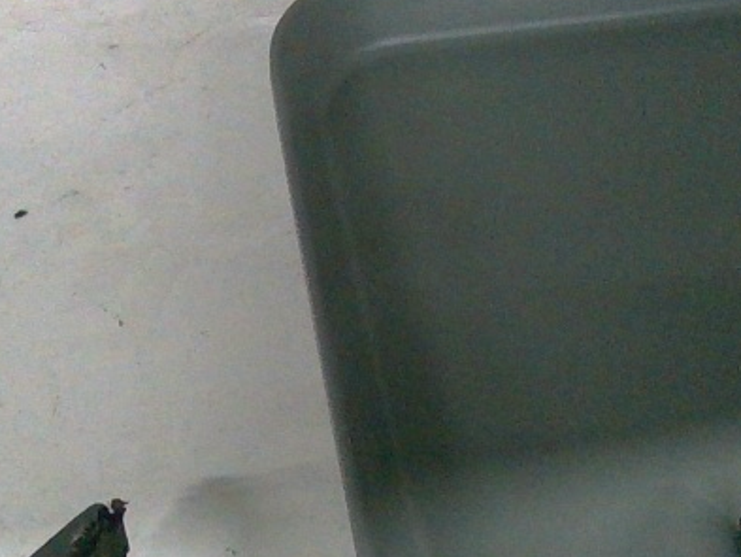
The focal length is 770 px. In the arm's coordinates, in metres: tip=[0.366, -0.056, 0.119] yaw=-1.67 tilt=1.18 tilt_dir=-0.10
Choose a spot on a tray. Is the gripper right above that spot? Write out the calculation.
Tray: pixel (647, 259)
Where the gripper would land: (426, 537)
Error right in the image ≈ 0.043 m
Error up in the image ≈ 0.053 m
Image right, in the arm's axes = (cos(yaw), sin(yaw)) = (cos(-1.67), sin(-1.67)) = (-0.099, -0.995)
Image up, in the arm's axes = (-sin(yaw), cos(yaw)) = (0.995, -0.099)
Move = error right · image right + error up · image up = 0.043 · (-0.099, -0.995) + 0.053 · (0.995, -0.099) = (0.048, -0.048) m
New position = tip + move = (0.366, -0.056) + (0.048, -0.048) = (0.414, -0.104) m
Length of the move = √(0.048² + (-0.048)²) = 0.068 m
Lined up (within 0.02 m)? 0.068 ≥ 0.02, so no
